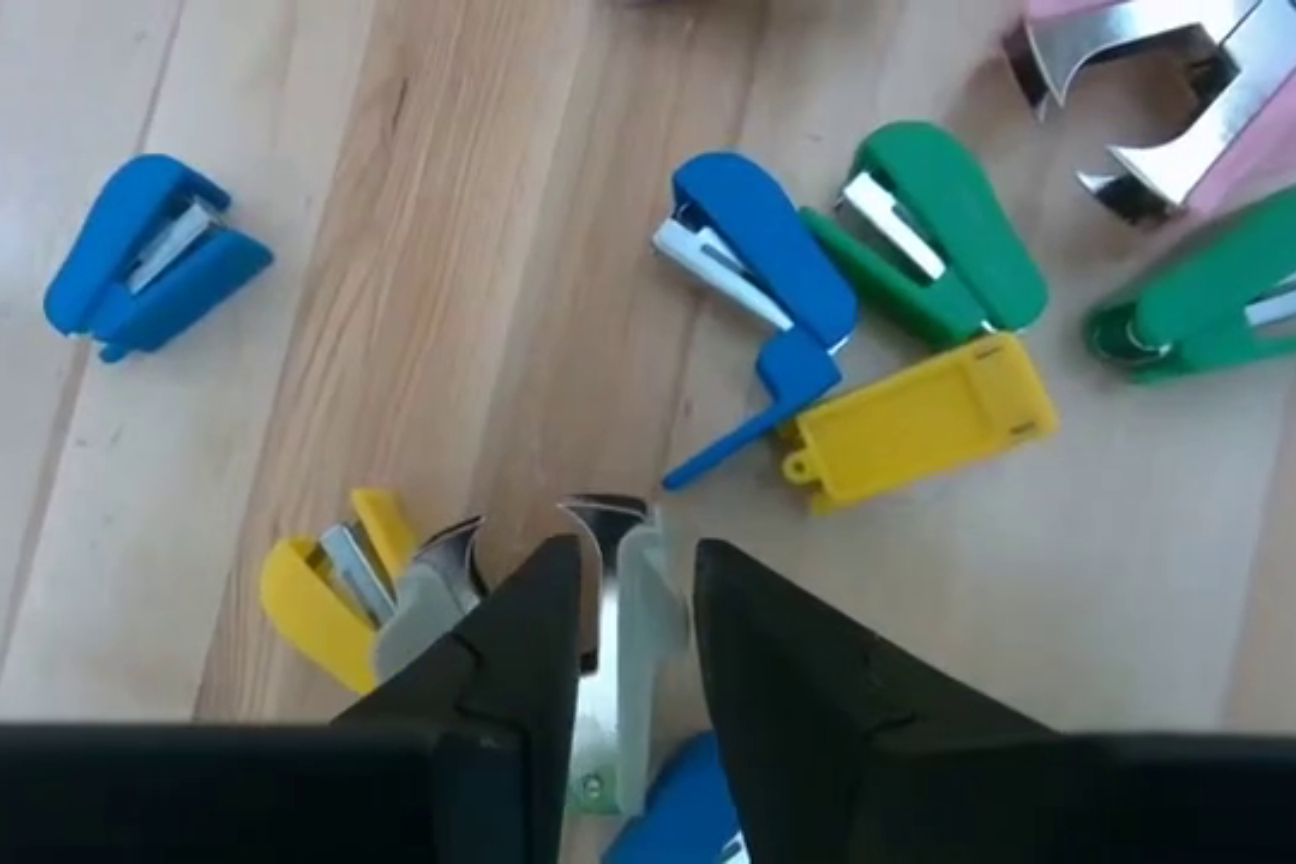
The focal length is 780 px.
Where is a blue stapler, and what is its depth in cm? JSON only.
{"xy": [162, 262], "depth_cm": 14.7}
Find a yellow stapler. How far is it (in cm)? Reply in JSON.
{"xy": [951, 411], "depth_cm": 11.5}
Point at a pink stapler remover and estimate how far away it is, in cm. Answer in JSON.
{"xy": [1254, 145], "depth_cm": 11.5}
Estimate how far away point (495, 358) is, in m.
0.148
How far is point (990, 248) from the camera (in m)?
0.121
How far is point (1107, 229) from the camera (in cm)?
13.2
